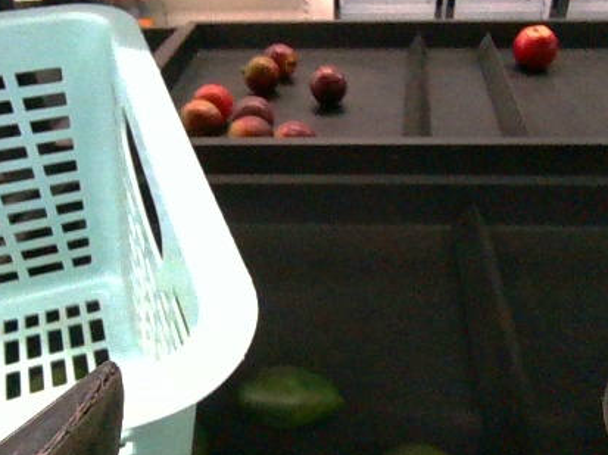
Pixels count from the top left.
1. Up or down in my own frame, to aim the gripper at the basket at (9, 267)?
down
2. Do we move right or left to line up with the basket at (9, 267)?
left
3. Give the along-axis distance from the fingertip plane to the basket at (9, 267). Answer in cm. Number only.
26.6
